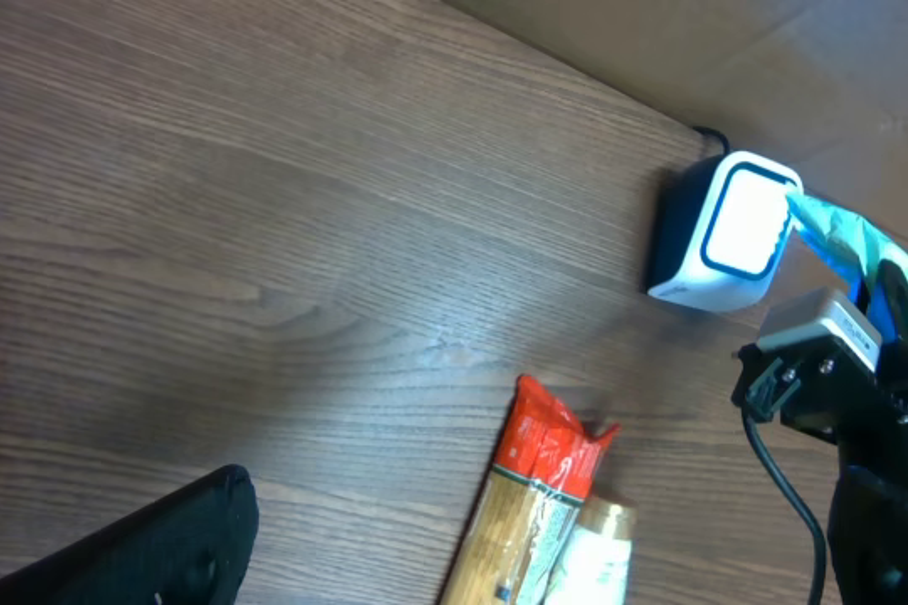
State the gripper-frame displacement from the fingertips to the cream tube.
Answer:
0.042 m to the right; 0.288 m down; 0.201 m forward
